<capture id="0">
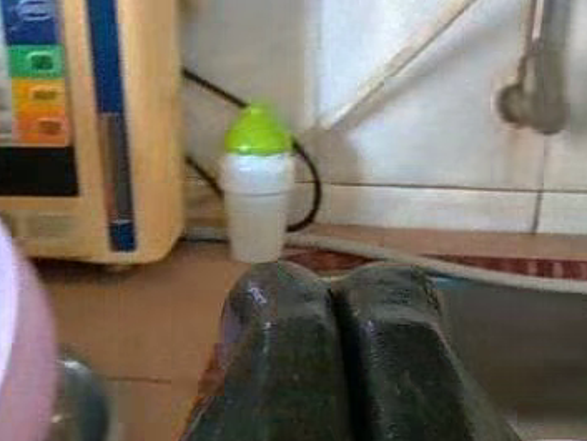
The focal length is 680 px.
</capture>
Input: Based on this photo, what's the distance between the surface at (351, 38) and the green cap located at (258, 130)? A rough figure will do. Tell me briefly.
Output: Around 13cm, point to point.
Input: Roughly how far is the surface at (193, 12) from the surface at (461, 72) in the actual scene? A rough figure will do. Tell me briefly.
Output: approx 22cm
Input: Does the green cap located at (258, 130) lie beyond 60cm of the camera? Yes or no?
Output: no
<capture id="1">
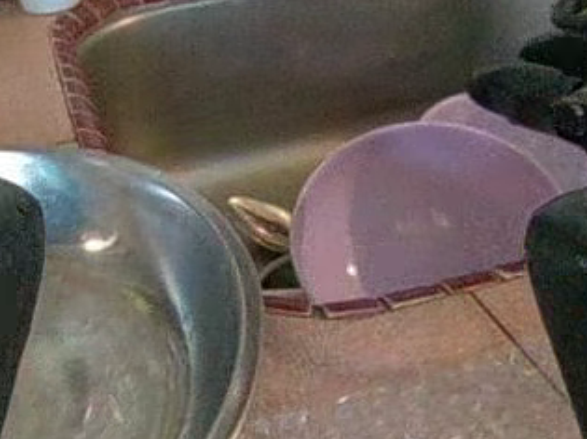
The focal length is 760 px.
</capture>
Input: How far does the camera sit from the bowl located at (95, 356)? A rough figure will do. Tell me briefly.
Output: Maybe 21cm.
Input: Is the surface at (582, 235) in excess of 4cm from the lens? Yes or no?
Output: yes
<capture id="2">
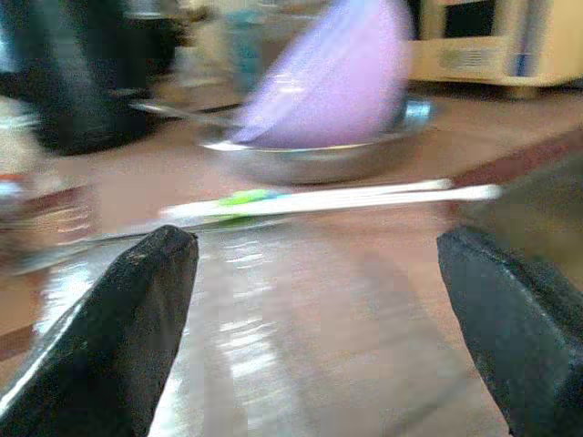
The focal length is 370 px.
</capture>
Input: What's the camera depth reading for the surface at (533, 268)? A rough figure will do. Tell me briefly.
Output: Approximately 7cm.
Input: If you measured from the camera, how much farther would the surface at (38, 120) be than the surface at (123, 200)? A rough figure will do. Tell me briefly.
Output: Roughly 10cm.
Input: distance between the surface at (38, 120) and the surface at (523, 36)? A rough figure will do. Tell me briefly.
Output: Best guess: 46cm.
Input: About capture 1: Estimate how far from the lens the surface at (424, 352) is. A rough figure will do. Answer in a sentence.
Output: The camera is 21cm from the surface at (424, 352).
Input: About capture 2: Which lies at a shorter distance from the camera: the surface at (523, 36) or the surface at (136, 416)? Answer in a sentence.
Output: The surface at (136, 416) is closer.
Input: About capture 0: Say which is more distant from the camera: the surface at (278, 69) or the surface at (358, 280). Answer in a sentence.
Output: The surface at (278, 69) is further away.
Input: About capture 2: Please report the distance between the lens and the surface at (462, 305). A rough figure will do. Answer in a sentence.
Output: I'd say 9cm.
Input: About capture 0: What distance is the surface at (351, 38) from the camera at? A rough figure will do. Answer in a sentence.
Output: It's roughly 54cm from the lens.
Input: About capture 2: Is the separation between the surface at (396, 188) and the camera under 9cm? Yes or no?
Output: no
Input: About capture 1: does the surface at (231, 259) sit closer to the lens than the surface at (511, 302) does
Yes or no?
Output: yes
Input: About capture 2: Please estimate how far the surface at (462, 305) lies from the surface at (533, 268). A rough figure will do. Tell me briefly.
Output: Straight line: 2cm.
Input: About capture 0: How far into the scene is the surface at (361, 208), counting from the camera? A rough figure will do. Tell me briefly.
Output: Around 57cm.
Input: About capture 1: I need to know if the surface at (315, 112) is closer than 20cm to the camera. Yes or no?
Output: no
